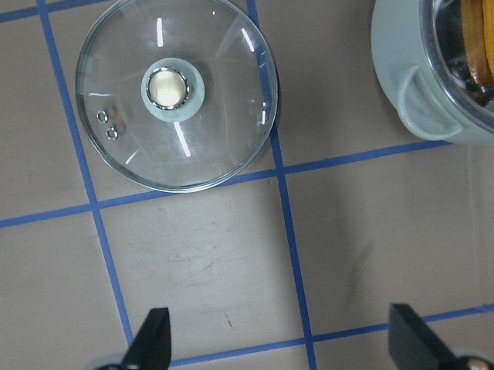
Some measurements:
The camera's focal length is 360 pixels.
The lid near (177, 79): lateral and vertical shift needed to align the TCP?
Adjust 9.0 centimetres to the left and 14.9 centimetres up.
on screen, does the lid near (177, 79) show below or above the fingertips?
The lid near (177, 79) appears above the fingertips in the picture.
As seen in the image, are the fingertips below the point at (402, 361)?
No.
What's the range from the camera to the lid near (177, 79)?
That's 38.8 centimetres.
